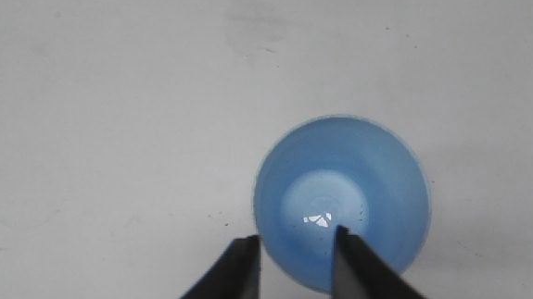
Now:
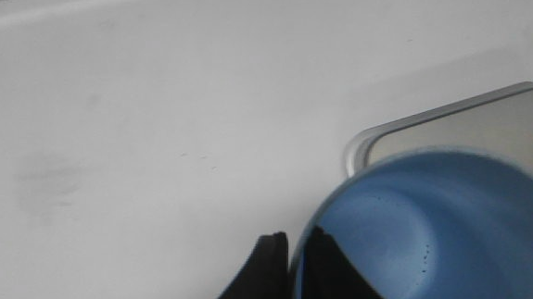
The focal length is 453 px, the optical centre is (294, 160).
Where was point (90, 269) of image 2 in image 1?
[282, 116]
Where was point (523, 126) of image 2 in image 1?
out of view
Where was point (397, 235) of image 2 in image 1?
out of view
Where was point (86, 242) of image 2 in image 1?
[282, 89]
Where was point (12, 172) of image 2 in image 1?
[224, 10]
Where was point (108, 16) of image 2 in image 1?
out of view
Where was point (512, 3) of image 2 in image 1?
out of view
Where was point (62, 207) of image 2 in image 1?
[265, 53]
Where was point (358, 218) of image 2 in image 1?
out of view
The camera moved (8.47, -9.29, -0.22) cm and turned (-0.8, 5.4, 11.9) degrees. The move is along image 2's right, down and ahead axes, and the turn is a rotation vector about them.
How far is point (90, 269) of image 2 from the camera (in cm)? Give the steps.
Match in image 1: (282, 116)
Lens distortion: small
Corrected for the turn = (282, 116) rotated by (0.8, -5.4, -11.9) degrees = (230, 117)
Shift in y = 117 - 269 = -152 px
Pixels from centre = 117 - 160 = -43 px
Depth = (focal length * move down - pixels from centre * move ahead) / shift = (453 * (-9.29) - (-43) * (-0.22)) / (-152) = (-4208.37 - 9.46) / (-152) = -4217.83 / (-152) = 27.7 cm
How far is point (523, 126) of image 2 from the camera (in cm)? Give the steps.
Match in image 1: out of view, so can't triangulate
Estimated depth ~ 28.1 cm
